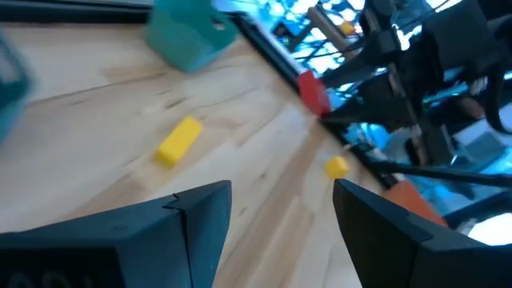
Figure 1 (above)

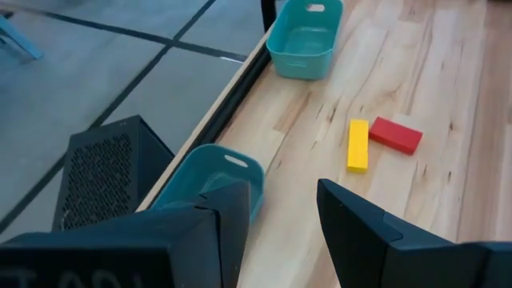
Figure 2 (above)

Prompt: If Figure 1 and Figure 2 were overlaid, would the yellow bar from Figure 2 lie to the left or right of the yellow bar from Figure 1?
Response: right

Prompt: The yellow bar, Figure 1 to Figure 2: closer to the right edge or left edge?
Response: right edge

